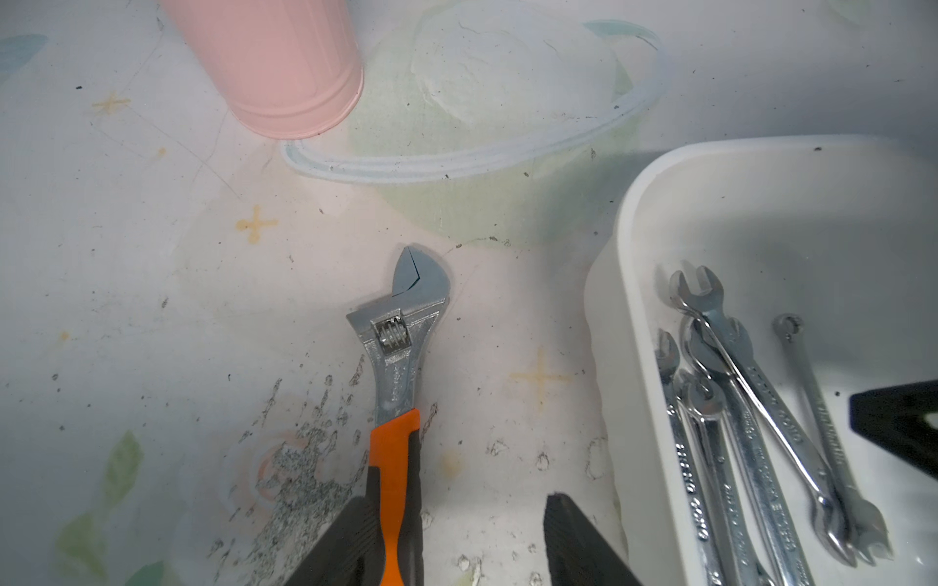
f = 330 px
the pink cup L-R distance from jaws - 9.2 centimeters left
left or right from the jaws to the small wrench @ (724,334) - right
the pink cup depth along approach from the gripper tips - 14.3 centimeters
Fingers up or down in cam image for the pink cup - up
